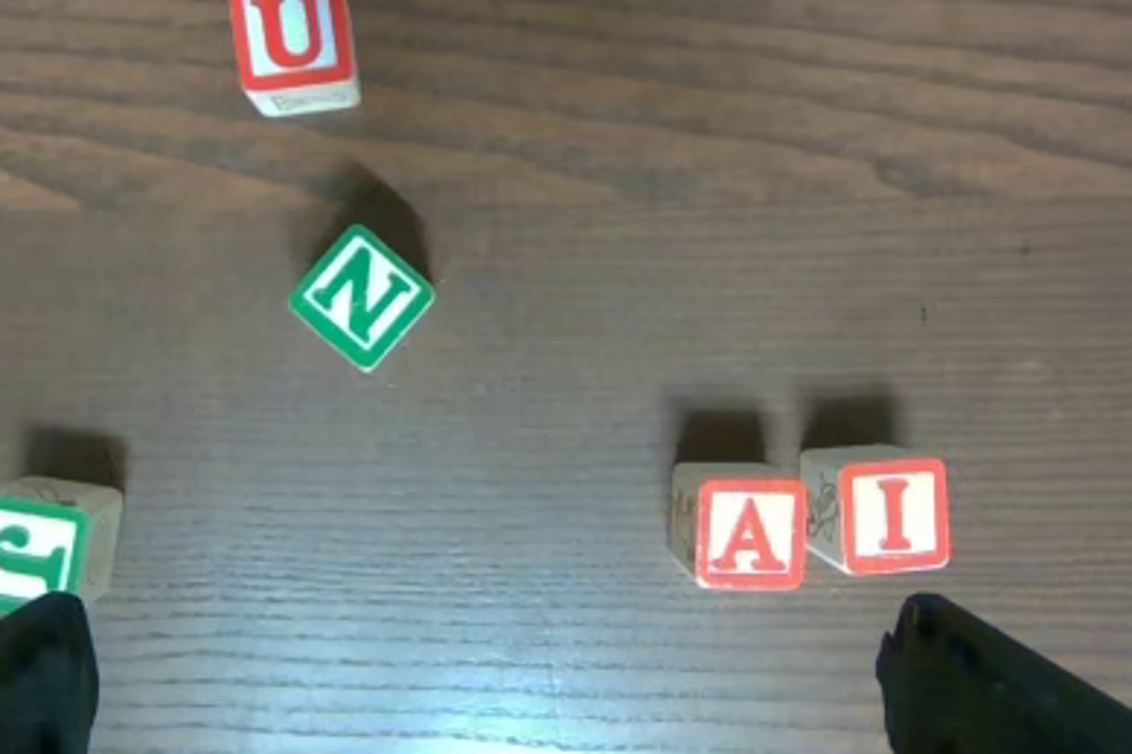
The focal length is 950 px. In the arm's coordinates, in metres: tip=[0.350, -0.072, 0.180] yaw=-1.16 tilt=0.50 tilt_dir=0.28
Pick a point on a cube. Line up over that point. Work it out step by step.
Cube: at (737, 502)
Where the gripper would land: (431, 449)
Offset right in the picture: about 0.083 m
Offset up in the picture: about -0.010 m
Picture right, in the arm's axes = (cos(yaw), sin(yaw)) = (cos(-1.16), sin(-1.16)) = (0.399, -0.917)
Picture up, in the arm's axes = (-sin(yaw), cos(yaw)) = (0.917, 0.399)
Move = offset right * picture right + offset up * picture up = 0.083 * (0.399, -0.917) + (-0.010) * (0.917, 0.399) = (0.024, -0.080) m
Goal = tip + move = (0.350, -0.072) + (0.024, -0.080) = (0.374, -0.152) m
Length of the move = sqrt(0.024^2 + (-0.080)^2) = 0.084 m
Lined up to begin with (within 0.02 m)? 0.084 >= 0.02, so no
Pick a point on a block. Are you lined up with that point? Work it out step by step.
Block: at (45, 522)
Where the gripper would land: (431, 449)
Offset right in the picture: about -0.101 m
Offset up in the picture: about -0.017 m
Picture right, in the arm's axes = (cos(yaw), sin(yaw)) = (cos(-1.16), sin(-1.16)) = (0.399, -0.917)
Picture up, in the arm's axes = (-sin(yaw), cos(yaw)) = (0.917, 0.399)
Move = offset right * picture right + offset up * picture up = -0.101 * (0.399, -0.917) + (-0.017) * (0.917, 0.399) = (-0.056, 0.086) m
Goal = tip + move = (0.350, -0.072) + (-0.056, 0.086) = (0.294, 0.014) m
Length of the move = sqrt((-0.056)^2 + 0.086^2) = 0.103 m
Lined up (within 0.02 m)? 0.103 >= 0.02, so no
